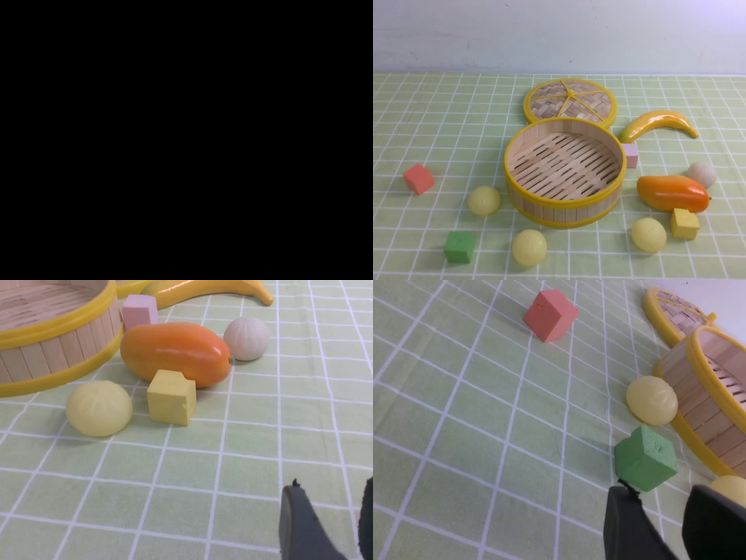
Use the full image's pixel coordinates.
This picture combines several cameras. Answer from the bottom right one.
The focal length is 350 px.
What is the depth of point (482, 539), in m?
0.195
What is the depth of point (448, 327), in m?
0.293
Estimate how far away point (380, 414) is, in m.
0.209
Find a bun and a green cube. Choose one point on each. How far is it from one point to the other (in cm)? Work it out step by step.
Bun: pixel (741, 495), depth ≈ 30.8 cm
Green cube: pixel (645, 458), depth ≈ 27.3 cm
Difference across the image ≈ 10.2 cm
Depth difference = 30.8 - 27.3 = 3.5 cm
Distance = √(difference across the image² + depth difference²) = √(10.2² + 3.5²) = 10.8 cm
